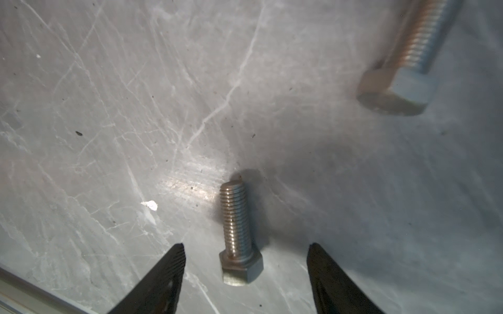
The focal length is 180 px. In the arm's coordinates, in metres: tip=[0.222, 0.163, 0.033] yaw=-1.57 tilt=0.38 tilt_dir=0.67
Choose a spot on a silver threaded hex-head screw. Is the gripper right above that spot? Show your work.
Silver threaded hex-head screw: pixel (241, 262)
Going straight down, the gripper lands at: (245, 248)
Error right in the image ≈ -0.001 m
Error up in the image ≈ -0.007 m
Image right, in the arm's axes = (cos(yaw), sin(yaw)) = (cos(-1.57), sin(-1.57)) = (0.001, -1.000)
Image up, in the arm's axes = (-sin(yaw), cos(yaw)) = (1.000, 0.001)
Move = error right × image right + error up × image up = -0.001 × (0.001, -1.000) + (-0.007) × (1.000, 0.001) = (-0.007, 0.001) m
Target = tip + move = (0.222, 0.163) + (-0.007, 0.001) = (0.215, 0.164) m
Distance to move = √((-0.007)² + 0.001²) = 0.007 m
Lined up (within 0.02 m)? 0.007 < 0.02, so yes
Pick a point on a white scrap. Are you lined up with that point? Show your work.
White scrap: pixel (151, 204)
Going straight down, the gripper lands at: (245, 248)
Error right in the image ≈ -0.073 m
Error up in the image ≈ 0.009 m
Image right, in the arm's axes = (cos(yaw), sin(yaw)) = (cos(-1.57), sin(-1.57)) = (0.001, -1.000)
Image up, in the arm's axes = (-sin(yaw), cos(yaw)) = (1.000, 0.001)
Move = error right × image right + error up × image up = -0.073 × (0.001, -1.000) + 0.009 × (1.000, 0.001) = (0.009, 0.073) m
Target = tip + move = (0.222, 0.163) + (0.009, 0.073) = (0.231, 0.236) m
Distance to move = √(0.009² + 0.073²) = 0.074 m
Lined up (within 0.02 m)? 0.074 ≥ 0.02, so no
